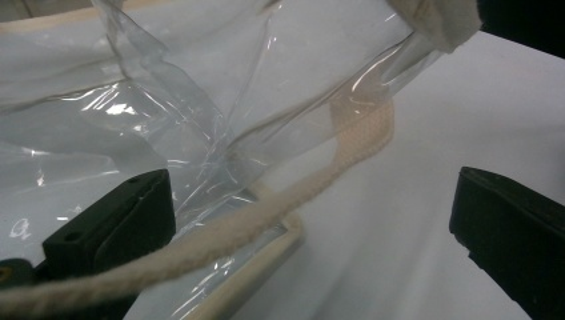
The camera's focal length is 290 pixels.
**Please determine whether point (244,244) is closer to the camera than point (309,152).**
Yes

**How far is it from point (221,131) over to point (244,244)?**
Around 111 mm, point to point.

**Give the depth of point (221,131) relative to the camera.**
Estimated at 239 mm.

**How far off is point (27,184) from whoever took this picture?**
181 mm.

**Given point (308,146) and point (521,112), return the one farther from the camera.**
That would be point (521,112).

